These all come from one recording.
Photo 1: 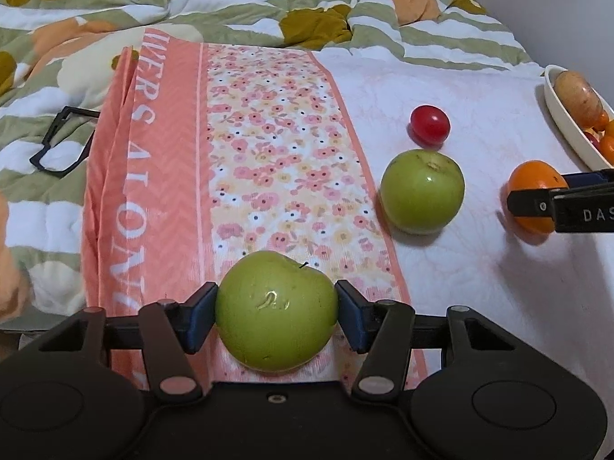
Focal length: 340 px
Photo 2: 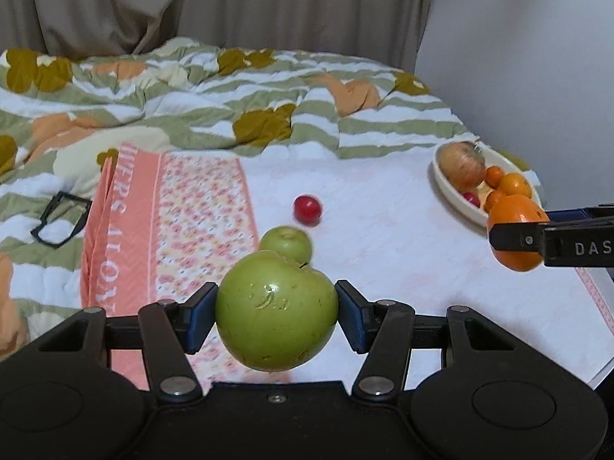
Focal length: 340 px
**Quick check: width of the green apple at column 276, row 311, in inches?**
1.9

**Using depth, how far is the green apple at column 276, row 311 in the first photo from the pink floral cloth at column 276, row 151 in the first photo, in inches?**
5.3

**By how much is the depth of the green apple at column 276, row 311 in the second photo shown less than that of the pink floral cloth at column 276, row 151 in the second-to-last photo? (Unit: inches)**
4.4

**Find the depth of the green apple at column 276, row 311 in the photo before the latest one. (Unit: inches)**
4.7

